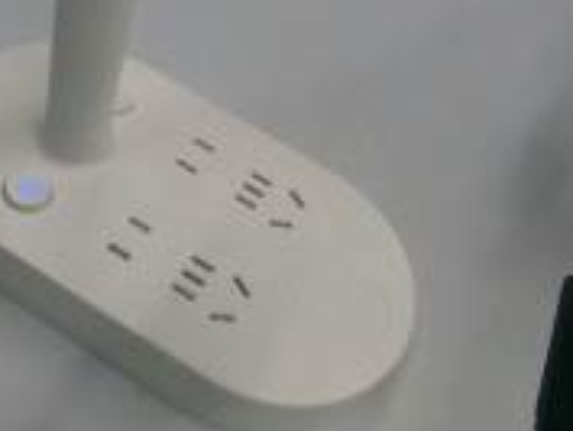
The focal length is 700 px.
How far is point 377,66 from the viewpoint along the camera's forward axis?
360mm

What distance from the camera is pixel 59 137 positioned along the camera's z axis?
0.222m

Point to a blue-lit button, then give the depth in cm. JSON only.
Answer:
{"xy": [27, 192], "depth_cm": 21.6}

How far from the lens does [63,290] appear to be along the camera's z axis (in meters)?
0.205

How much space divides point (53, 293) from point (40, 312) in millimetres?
18

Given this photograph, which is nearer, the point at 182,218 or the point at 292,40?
the point at 182,218

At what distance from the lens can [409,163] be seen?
32.9 centimetres

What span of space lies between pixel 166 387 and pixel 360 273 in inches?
2.97

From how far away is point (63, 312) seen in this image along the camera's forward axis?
215 mm

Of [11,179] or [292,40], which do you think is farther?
[292,40]

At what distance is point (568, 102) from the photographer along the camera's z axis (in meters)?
0.390

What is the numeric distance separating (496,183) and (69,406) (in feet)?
0.709

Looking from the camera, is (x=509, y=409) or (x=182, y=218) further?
(x=509, y=409)

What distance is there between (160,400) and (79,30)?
0.119 meters

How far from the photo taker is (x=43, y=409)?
0.690 feet

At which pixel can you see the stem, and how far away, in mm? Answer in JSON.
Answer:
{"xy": [98, 11], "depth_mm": 184}

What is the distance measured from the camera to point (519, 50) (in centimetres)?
40.3

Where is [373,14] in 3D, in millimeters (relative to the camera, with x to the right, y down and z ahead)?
(42, -103, 384)

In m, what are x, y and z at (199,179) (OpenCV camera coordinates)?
(-0.031, -0.012, 0.245)
